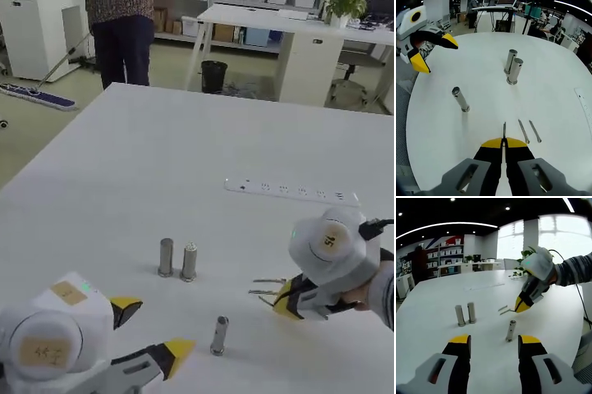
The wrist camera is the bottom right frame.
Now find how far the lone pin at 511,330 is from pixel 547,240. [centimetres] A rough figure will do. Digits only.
292
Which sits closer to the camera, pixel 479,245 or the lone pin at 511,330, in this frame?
lone pin at 511,330
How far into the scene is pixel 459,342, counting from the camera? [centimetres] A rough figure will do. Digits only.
8
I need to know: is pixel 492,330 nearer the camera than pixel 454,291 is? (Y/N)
Y
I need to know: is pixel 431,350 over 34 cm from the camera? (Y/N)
N
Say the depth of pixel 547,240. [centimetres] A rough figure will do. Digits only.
186
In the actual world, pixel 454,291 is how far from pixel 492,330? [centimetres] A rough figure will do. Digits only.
36
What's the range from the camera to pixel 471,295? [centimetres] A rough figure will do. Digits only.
44
